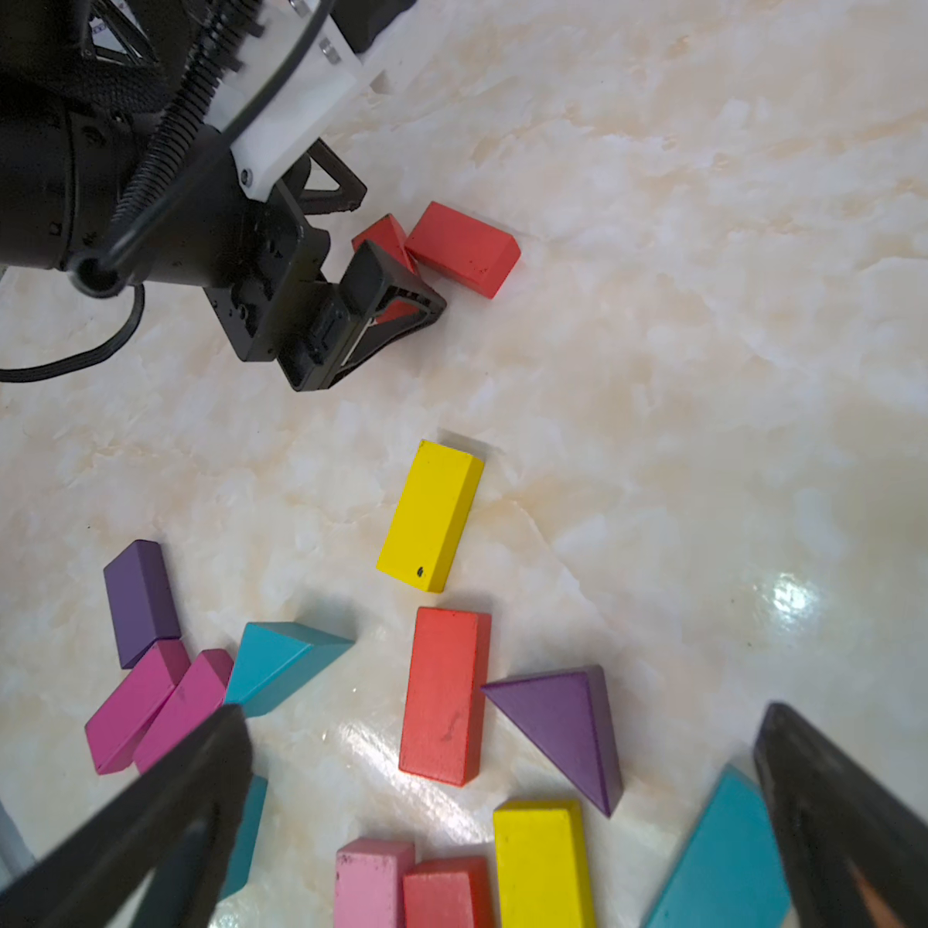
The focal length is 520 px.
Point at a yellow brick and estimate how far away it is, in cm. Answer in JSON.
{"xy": [431, 514], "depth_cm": 23.5}
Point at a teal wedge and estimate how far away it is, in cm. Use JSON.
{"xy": [281, 663], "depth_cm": 22.9}
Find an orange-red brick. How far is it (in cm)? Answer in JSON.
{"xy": [447, 695], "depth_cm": 20.9}
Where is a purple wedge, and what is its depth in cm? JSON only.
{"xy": [567, 727], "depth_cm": 17.6}
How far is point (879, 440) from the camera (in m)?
0.193
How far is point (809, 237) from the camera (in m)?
0.224
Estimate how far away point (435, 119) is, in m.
0.333
